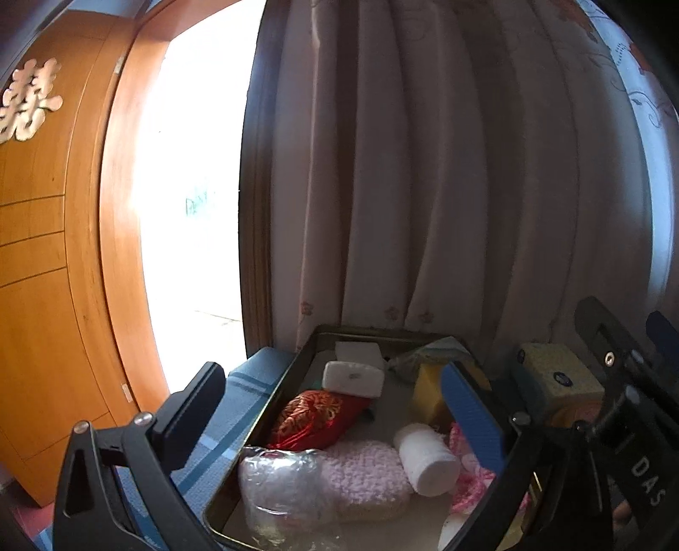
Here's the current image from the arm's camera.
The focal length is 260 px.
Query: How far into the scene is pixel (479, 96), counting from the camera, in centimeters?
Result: About 19.3 centimeters.
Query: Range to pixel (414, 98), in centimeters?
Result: About 22.9 centimeters.
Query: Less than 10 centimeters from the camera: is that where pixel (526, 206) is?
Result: No.
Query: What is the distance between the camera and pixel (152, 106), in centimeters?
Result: About 68.2 centimeters.
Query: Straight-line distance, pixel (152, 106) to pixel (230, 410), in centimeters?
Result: About 119.9 centimeters.
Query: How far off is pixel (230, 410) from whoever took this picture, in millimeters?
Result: About 229 millimeters.
